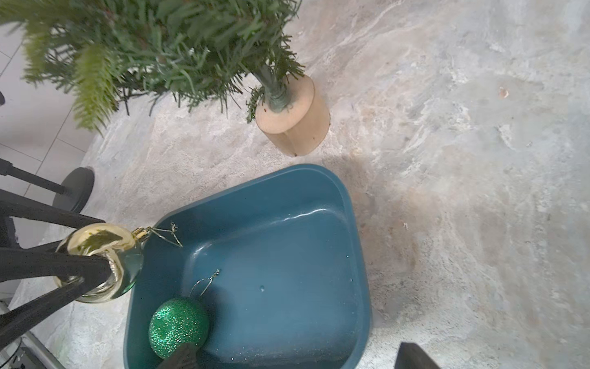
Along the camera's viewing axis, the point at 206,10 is 13 centimetres out.
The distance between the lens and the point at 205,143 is 44 centimetres.
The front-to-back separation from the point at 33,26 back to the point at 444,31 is 16 centimetres.
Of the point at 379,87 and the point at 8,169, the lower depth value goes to the point at 379,87.
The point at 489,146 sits 24 centimetres from the camera.
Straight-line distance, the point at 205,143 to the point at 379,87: 27 centimetres.
